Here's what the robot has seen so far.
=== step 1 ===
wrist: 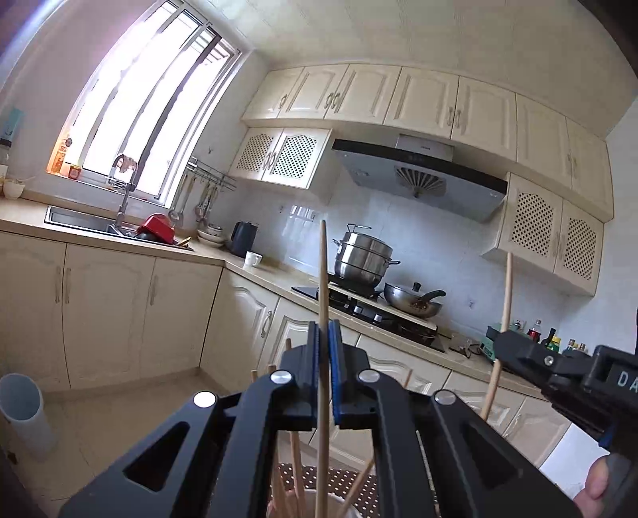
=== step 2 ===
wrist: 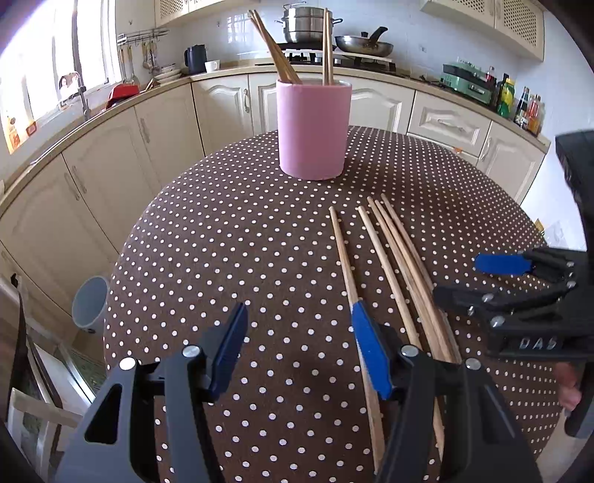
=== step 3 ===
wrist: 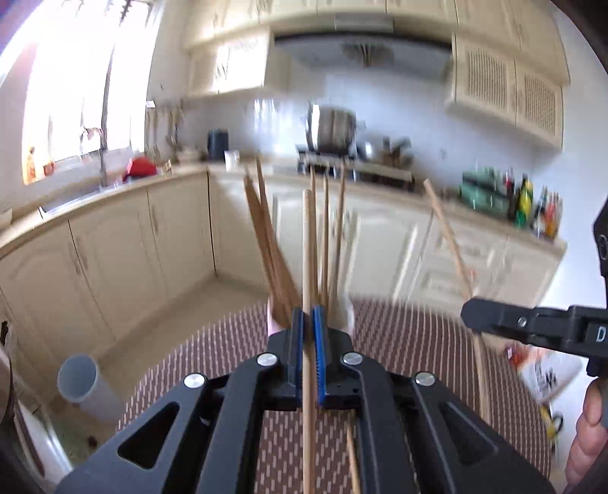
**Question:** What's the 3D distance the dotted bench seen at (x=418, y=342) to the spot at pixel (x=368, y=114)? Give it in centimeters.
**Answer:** 139

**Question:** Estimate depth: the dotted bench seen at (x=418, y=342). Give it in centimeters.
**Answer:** 31

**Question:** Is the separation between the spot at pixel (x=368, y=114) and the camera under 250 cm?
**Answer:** Yes

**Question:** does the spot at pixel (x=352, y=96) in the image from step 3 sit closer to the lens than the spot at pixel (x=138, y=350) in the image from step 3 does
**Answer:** No

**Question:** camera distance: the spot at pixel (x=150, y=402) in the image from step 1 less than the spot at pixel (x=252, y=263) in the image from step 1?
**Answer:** Yes

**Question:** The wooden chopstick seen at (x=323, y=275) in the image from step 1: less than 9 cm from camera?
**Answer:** No

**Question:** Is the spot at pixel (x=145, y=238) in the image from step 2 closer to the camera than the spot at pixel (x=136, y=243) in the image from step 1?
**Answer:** Yes

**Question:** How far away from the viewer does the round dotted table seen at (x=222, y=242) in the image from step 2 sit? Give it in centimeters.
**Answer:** 20

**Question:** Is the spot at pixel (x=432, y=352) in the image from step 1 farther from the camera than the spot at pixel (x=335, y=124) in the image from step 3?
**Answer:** No

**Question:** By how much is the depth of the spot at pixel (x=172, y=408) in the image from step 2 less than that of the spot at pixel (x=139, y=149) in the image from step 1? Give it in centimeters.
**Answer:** 104

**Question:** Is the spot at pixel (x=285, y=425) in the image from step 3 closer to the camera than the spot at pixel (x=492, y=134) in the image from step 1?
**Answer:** Yes

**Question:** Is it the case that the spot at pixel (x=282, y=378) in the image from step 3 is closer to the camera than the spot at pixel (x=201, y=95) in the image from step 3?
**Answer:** Yes

